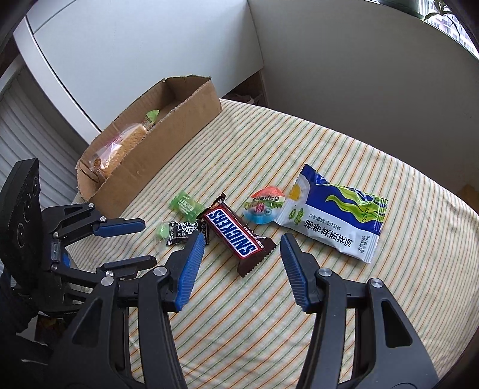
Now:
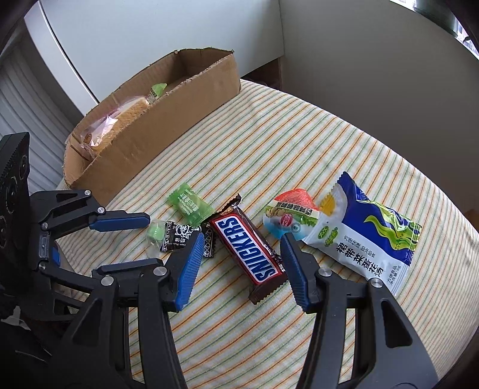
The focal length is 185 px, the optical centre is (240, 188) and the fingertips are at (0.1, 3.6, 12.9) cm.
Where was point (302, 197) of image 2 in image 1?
[272, 191]
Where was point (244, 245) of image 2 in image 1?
[229, 229]
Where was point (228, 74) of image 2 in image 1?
[209, 97]
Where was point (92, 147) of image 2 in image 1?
[102, 170]
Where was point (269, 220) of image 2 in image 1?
[247, 211]
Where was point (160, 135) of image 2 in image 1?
[159, 155]
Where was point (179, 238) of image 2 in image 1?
[181, 233]
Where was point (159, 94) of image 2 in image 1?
[154, 120]
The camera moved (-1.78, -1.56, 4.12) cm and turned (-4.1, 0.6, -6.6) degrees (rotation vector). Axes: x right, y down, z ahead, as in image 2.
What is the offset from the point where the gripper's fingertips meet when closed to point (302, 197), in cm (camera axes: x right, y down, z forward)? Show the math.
Same point in image 1: (272, 191)
Lens distortion: small
Without the rotation = (272, 191) rotated by (4.1, -0.6, 6.6) degrees = (270, 181)
Parallax in x = 270 - 302 = -32 px
Pixels from centre = 270 - 240 = 30 px
Depth = (focal length * move right - pixels from centre * move ahead) / parallax = (185 * (-1.78) - 30 * 4.12) / (-32) = (-329.3 - 123.6) / (-32) = -452.9 / (-32) = 14.2 cm
Right of the camera: about 5.0 cm
Down from the camera: about 0.7 cm
Offset = (right, down, depth) - fingertips = (5.0, 0.7, 14.2) - (0.1, 3.6, 12.9) = (4.9, -2.9, 1.3) cm
Between the fingers? no
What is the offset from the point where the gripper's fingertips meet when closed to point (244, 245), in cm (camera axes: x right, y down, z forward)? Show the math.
Same point in image 1: (229, 229)
Lens distortion: small
Without the rotation = (229, 229) rotated by (4.1, -0.6, 6.6) degrees = (223, 214)
Parallax in y = 214 - 245 = -31 px
Pixels from centre = 214 - 188 = 26 px
Depth = (focal length * move down - pixels from centre * move ahead) / parallax = (185 * (-1.56) - 26 * 4.12) / (-31) = (-288.6 - 107.12) / (-31) = -395.72 / (-31) = 12.8 cm
Right of the camera: about 0.3 cm
Down from the camera: about 4.1 cm
Offset = (right, down, depth) - fingertips = (0.3, 4.1, 12.8) - (0.1, 3.6, 12.9) = (0.2, 0.5, -0.1) cm
Between the fingers? yes
